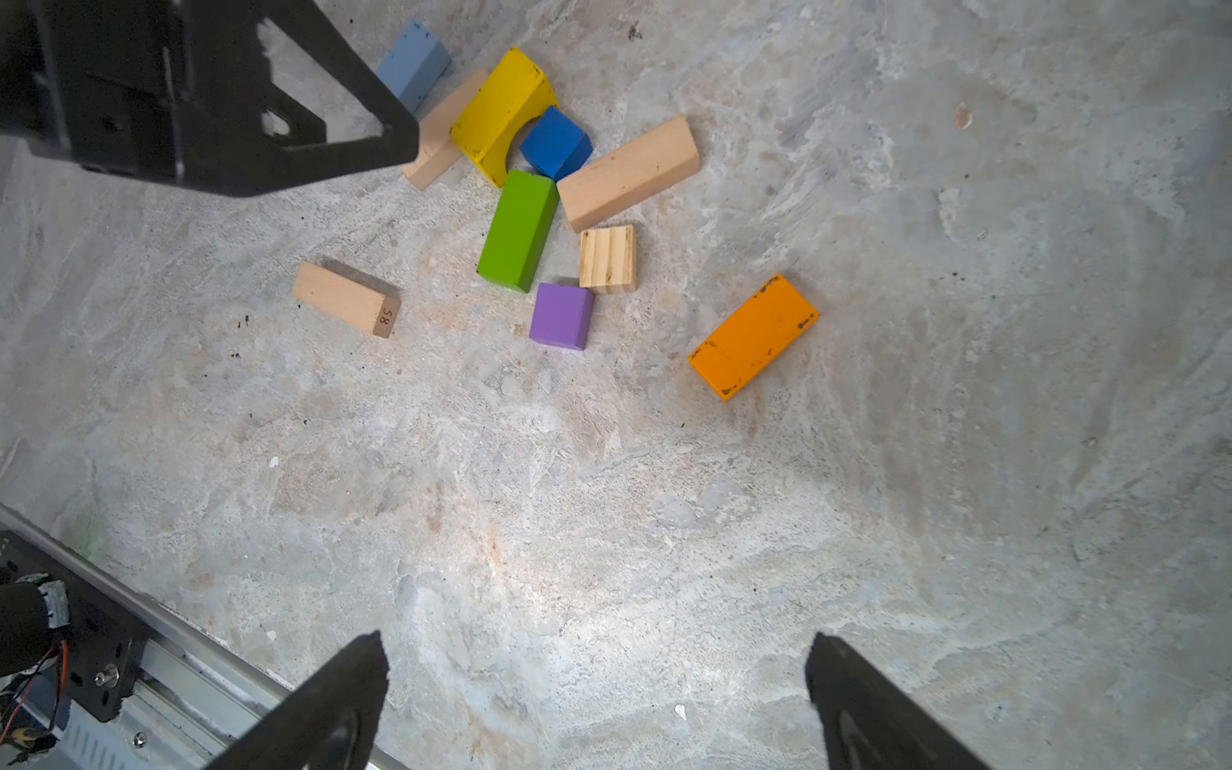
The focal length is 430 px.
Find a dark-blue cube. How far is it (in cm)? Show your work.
Position in the image: (558, 148)
Opposite edges: (533, 128), (580, 168)
Size in the image = sqrt((580 - 533)**2 + (168 - 128)**2) = 62 px
Physical size ~ 3.4 cm
Depth = focal length * physical size / size in the image = 430 * 3.4 / 62 = 23.6 cm
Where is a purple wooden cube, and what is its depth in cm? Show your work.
Position in the image: (562, 303)
Opposite edges: (534, 310), (589, 320)
Size in the image = sqrt((589 - 534)**2 + (320 - 310)**2) = 56 px
Physical size ~ 3.2 cm
Depth = focal length * physical size / size in the image = 430 * 3.2 / 56 = 24.6 cm
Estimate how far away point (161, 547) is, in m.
0.333
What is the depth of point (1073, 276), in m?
0.189
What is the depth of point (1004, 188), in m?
0.198
